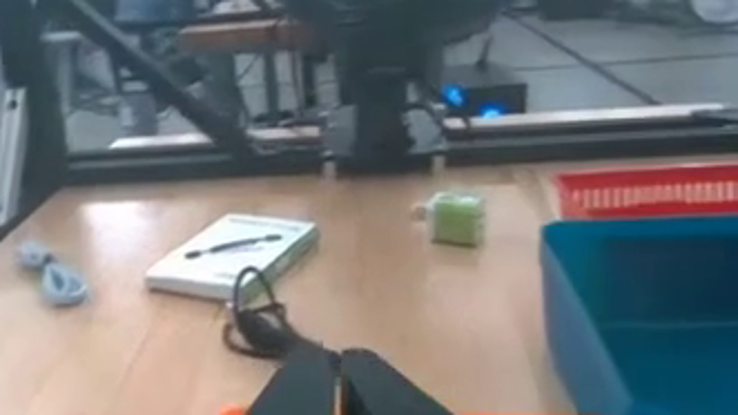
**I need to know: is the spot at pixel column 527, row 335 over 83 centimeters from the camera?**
No.

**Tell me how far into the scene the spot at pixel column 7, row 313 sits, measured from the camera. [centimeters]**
Around 48.7 centimeters.

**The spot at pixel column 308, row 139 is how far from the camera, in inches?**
Around 31.1 inches.

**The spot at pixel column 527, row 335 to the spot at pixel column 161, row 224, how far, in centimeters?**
Around 35.0 centimeters.

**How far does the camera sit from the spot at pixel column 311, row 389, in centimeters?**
Around 8.7 centimeters.

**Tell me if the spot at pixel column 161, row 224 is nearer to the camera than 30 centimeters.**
No.

